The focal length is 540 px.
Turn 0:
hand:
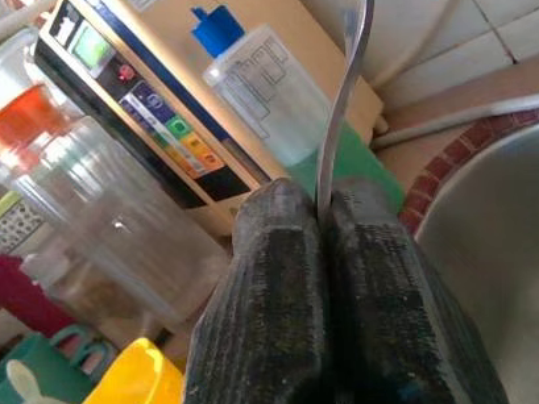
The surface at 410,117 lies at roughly 493 mm from the camera.
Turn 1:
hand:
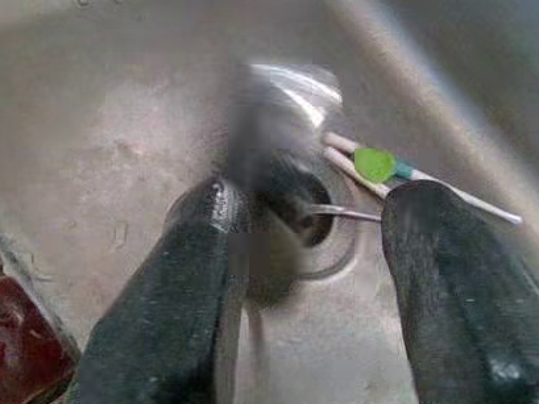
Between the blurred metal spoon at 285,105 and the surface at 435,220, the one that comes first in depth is the surface at 435,220.
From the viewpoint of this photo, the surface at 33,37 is 262 mm away.
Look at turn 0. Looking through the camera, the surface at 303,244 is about 70 mm away.
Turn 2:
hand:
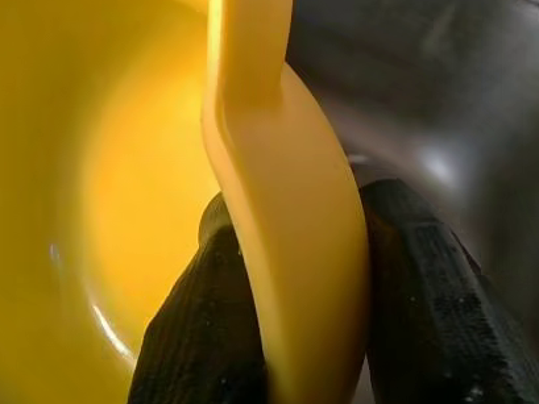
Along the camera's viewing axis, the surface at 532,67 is 282 mm out.
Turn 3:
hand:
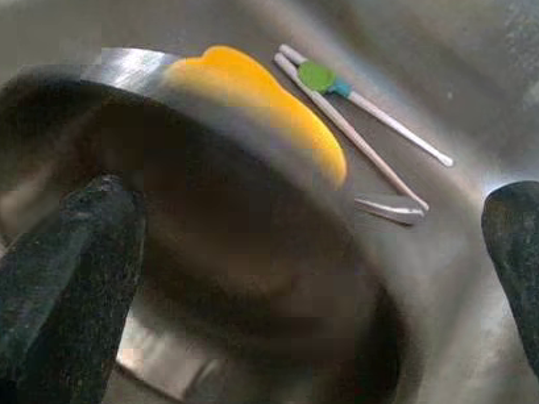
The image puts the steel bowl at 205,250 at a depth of 178 mm.
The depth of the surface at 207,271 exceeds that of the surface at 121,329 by 95 mm.
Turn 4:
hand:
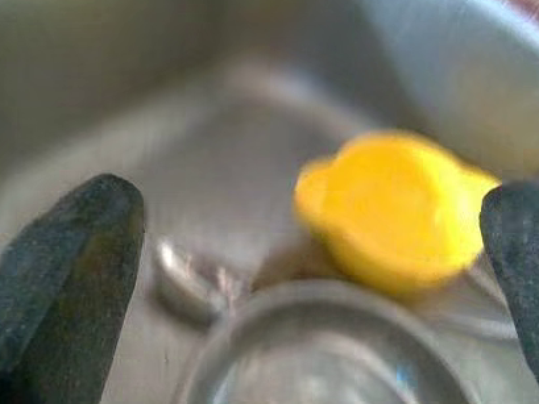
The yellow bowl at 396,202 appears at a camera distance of 349 mm.
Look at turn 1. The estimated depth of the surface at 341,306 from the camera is 287 mm.
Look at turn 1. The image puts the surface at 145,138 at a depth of 272 mm.
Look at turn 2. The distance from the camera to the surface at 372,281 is 74 mm.
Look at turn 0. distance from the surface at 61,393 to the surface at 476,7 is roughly 476 mm
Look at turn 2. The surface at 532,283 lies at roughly 262 mm from the camera.
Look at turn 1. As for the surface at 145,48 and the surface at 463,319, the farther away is the surface at 145,48.
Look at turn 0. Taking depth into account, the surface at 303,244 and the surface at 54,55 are 491 mm apart.
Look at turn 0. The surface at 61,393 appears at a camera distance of 470 mm.
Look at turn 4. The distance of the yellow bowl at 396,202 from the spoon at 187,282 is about 143 mm.
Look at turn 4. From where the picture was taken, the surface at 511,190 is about 92 mm away.
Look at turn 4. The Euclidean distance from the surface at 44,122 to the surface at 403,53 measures 238 mm.
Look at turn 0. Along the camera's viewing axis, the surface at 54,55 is 491 mm out.
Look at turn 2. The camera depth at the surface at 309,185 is 65 mm.
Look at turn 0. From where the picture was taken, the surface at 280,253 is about 68 mm away.
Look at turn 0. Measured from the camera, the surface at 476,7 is 416 mm away.
